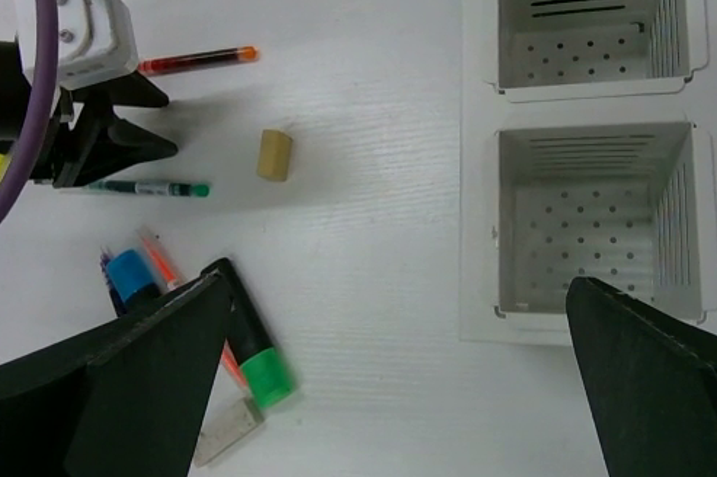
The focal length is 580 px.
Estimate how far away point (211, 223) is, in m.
0.414
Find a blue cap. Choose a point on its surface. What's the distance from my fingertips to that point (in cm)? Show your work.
Where the fingertips would meet: pixel (395, 287), depth: about 14.9 cm
Blue cap: pixel (130, 275), depth: about 40.8 cm
Forward = object depth - fingertip depth = 40.8 - 14.9 = 25.9 cm
Right of the fingertips: about -19.0 cm
Down from the fingertips: about 2.8 cm
Distance = sqrt(forward^2 + right^2 + down^2) = sqrt(25.9^2 + (-19.0)^2 + 2.8^2) = 32.2 cm
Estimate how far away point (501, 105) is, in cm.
23.7
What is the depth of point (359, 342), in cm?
37.1
